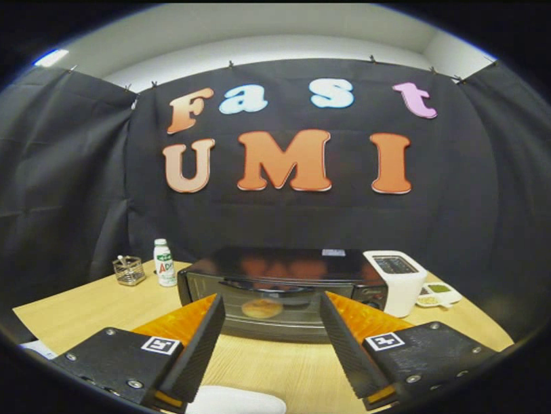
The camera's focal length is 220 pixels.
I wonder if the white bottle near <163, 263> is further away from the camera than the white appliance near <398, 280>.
yes

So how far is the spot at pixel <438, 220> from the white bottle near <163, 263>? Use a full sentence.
Going straight from the spot at pixel <438, 220> to the white bottle near <163, 263> covers 968 mm.

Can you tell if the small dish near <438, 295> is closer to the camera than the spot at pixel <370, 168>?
yes

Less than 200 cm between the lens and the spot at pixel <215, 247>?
yes

